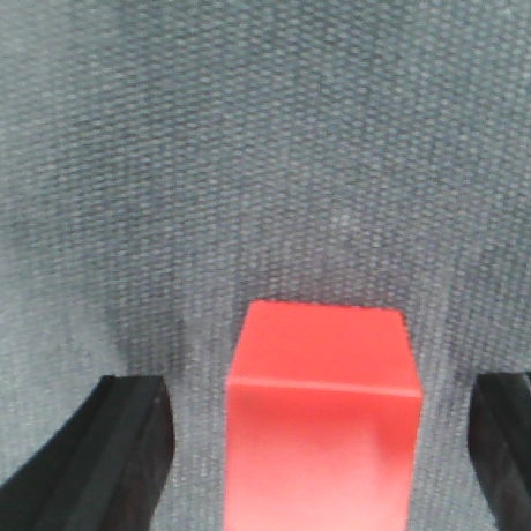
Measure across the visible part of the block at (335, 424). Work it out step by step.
Real span ~ 3.2 cm
Opposite edges: (225, 417), (418, 430)
Span in pixels = sqrt((418 - 225)**2 + (430 - 417)**2) = 193 px
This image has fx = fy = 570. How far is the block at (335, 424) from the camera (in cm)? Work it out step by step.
Distance from the camera = focal length * real span / span in pixels = 570 * 3.2 / 193 = 9.5 cm
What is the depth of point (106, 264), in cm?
12.2
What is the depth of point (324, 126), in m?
0.112
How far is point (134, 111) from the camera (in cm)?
11.2
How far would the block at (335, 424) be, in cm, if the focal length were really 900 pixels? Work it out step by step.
Distance from the camera = focal length * real span / span in pixels = 900 * 3.2 / 193 = 14.9 cm
